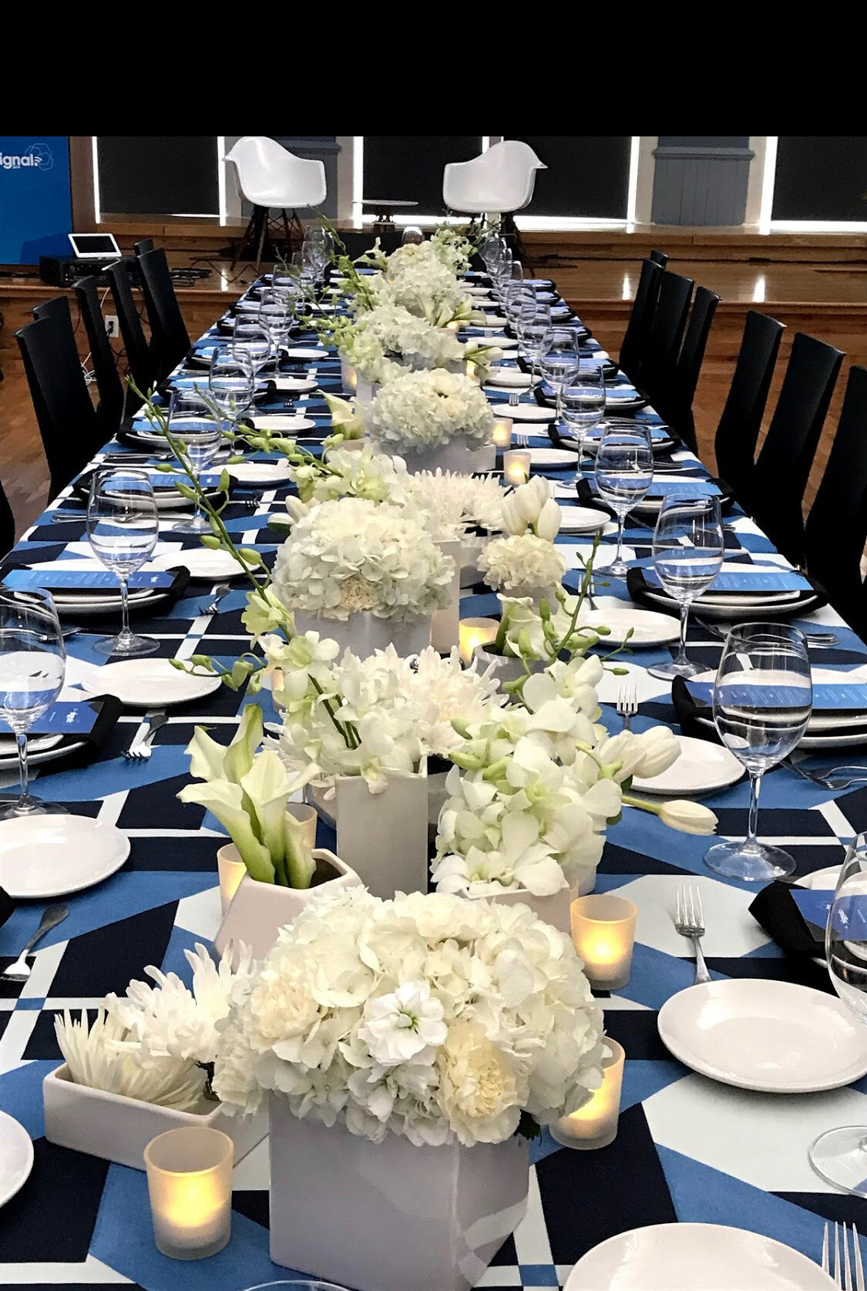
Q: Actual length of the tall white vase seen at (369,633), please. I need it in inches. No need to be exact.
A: 5
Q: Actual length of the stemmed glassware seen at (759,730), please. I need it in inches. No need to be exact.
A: 9
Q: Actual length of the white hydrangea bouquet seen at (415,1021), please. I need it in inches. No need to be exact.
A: 9
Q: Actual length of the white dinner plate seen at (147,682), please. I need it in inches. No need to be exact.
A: 6
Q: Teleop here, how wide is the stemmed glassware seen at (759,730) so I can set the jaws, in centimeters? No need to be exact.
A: 8
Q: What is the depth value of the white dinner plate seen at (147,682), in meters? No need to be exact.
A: 2.29
